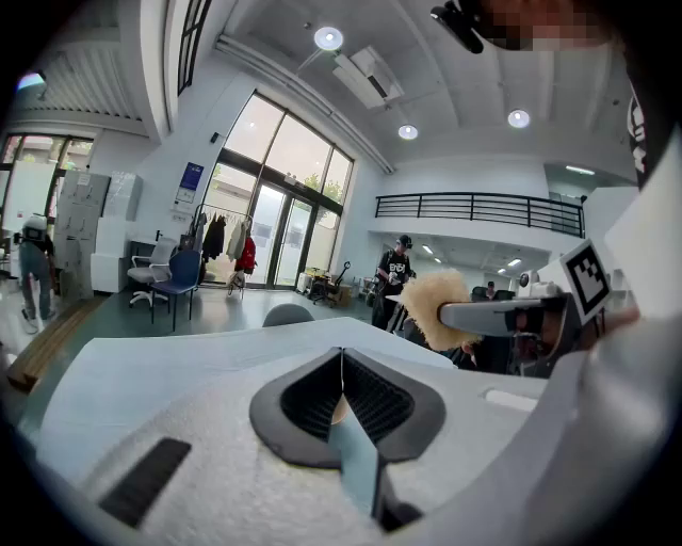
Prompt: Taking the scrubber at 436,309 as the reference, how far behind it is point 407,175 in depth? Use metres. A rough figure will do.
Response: 4.9 m.

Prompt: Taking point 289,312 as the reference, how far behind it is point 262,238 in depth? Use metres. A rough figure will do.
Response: 2.7 m.

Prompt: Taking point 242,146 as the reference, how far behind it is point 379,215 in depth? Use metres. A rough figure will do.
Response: 3.0 m.

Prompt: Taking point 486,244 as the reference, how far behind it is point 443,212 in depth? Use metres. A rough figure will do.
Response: 0.7 m.

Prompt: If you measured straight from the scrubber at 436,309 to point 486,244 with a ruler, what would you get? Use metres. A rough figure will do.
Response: 5.2 m.

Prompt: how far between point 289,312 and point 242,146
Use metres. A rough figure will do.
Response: 3.8 m.

